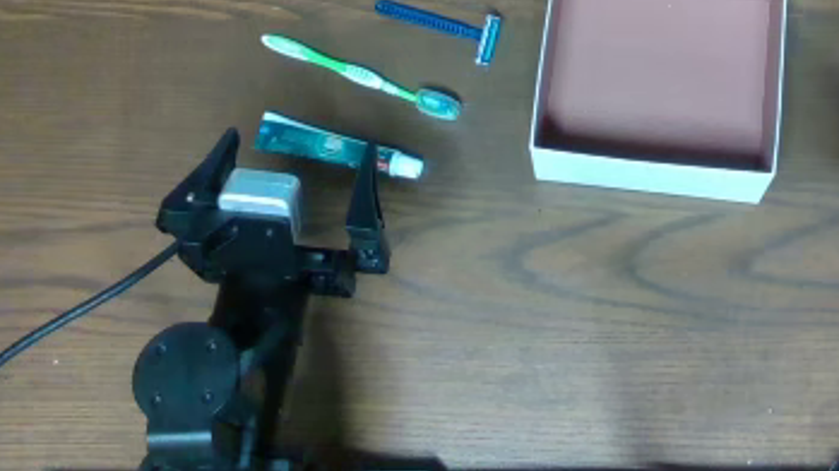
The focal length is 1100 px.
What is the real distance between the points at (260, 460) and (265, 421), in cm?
2.7
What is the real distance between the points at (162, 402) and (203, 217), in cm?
13.9
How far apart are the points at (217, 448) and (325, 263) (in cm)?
13.6
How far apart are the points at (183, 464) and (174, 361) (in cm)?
6.6
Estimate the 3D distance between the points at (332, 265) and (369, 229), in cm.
3.1
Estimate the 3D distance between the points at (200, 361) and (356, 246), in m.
0.142
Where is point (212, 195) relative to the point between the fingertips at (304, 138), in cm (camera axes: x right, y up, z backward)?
-6.1, -3.9, 0.6
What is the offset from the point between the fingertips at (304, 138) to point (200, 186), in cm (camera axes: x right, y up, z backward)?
-5.5, -2.9, 4.9
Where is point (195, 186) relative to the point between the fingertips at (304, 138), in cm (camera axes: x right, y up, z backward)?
-5.8, -2.9, 4.9
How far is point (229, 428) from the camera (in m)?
0.608
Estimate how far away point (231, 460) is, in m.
0.609
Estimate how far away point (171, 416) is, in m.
0.582
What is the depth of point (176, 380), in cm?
59.0
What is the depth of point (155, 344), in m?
0.598
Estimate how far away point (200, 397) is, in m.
0.586
